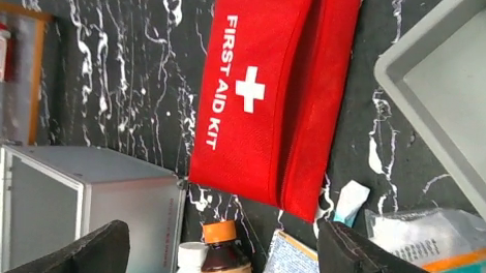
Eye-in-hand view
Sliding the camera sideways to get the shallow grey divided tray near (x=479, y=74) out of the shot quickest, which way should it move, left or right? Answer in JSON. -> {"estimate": "left"}
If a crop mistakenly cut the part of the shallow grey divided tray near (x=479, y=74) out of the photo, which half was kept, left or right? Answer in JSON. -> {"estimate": "left"}
